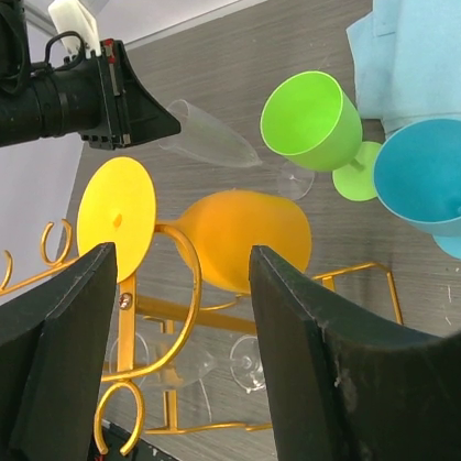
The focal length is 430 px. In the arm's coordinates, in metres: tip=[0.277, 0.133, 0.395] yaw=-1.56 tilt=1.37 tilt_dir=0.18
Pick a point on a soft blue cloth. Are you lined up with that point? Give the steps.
Soft blue cloth: pixel (449, 43)
Where the gripper would land if lowered straight down: (440, 346)
Offset right in the picture: about 0.086 m
Offset up in the picture: about 0.283 m
Picture right, in the arm's axes = (cos(yaw), sin(yaw)) = (cos(-1.56), sin(-1.56)) = (0.011, -1.000)
Picture up, in the arm's axes = (-sin(yaw), cos(yaw)) = (1.000, 0.011)
Move = offset right * picture right + offset up * picture up = 0.086 * (0.011, -1.000) + 0.283 * (1.000, 0.011) = (0.284, -0.083) m
New position = tip + move = (0.277, 0.133) + (0.284, -0.083) = (0.561, 0.050) m
Distance to move = sqrt(0.284^2 + (-0.083)^2) = 0.296 m
Lined up (within 0.02 m)? 0.296 >= 0.02, so no
